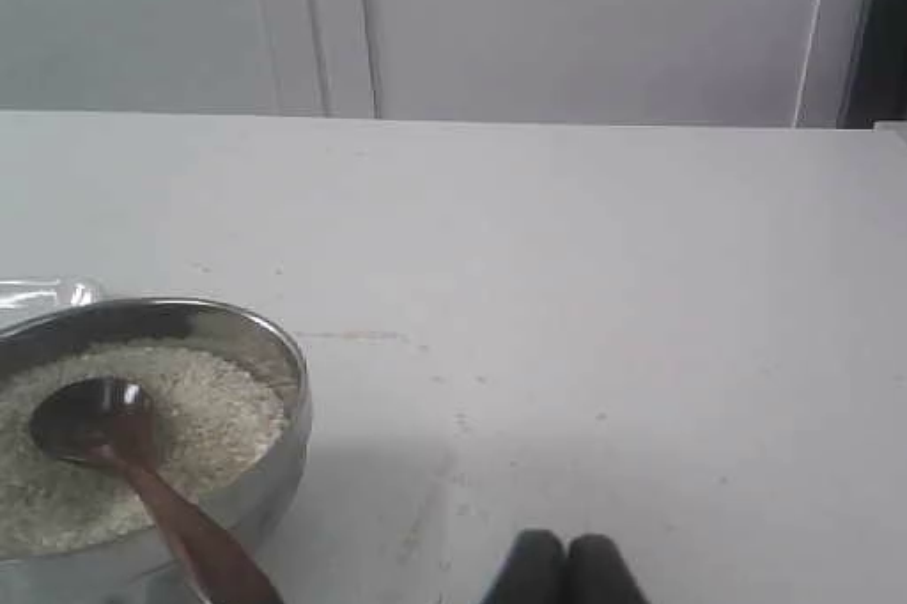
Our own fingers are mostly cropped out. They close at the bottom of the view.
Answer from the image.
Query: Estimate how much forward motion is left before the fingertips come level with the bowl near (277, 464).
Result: 6.0 inches.
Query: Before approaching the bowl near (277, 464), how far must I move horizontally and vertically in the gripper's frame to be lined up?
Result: 3.6 inches left, then 2.2 inches down.
